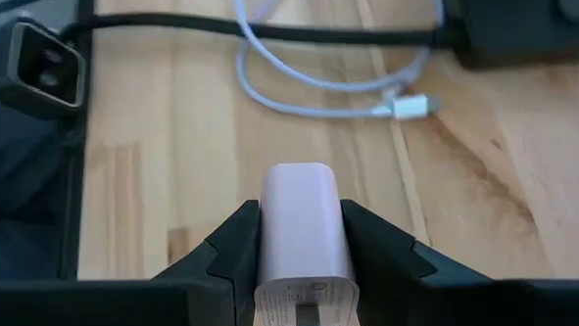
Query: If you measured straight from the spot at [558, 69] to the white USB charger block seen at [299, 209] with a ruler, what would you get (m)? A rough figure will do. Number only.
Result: 0.16
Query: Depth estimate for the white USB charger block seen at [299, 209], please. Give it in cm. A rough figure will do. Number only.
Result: 10
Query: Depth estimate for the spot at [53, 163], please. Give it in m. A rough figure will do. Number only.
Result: 0.23
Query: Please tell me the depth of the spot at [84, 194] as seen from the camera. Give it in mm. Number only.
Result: 209
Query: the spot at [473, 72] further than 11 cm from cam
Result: yes
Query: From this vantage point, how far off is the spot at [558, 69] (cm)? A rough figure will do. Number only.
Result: 16
